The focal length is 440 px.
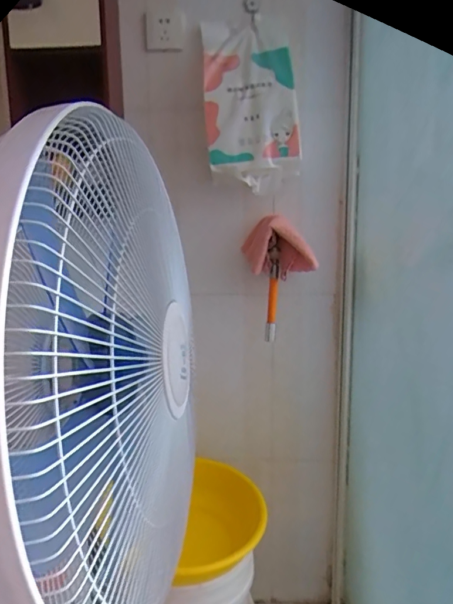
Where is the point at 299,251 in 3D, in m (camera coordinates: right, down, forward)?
(0.157, -0.108, 0.955)

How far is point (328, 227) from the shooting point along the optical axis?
1142mm

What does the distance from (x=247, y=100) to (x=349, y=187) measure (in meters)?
0.311

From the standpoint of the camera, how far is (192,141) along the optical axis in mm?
1033

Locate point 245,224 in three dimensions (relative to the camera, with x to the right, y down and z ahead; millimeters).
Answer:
(44, -178, 1025)

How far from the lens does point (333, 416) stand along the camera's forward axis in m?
1.101

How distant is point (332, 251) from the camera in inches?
44.44

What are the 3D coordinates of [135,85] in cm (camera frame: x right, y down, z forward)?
(-22.3, -52.8, 108.2)

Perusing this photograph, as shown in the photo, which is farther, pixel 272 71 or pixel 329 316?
pixel 329 316

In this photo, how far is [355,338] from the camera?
106.2 cm

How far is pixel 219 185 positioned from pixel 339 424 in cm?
64.8

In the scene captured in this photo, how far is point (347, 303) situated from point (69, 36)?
3.076 ft

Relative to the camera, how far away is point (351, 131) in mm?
1067

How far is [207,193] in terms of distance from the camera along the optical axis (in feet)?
3.444

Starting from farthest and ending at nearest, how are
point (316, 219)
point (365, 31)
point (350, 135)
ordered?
point (316, 219) > point (350, 135) > point (365, 31)

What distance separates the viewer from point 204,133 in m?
1.011

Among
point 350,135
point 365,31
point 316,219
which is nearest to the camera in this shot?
point 365,31

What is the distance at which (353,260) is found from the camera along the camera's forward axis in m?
1.062

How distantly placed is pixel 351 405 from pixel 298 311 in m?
0.262

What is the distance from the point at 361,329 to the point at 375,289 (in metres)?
0.105

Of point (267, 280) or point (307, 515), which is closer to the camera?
point (267, 280)

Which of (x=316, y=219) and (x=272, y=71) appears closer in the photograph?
(x=272, y=71)

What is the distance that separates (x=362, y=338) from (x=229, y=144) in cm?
54.3
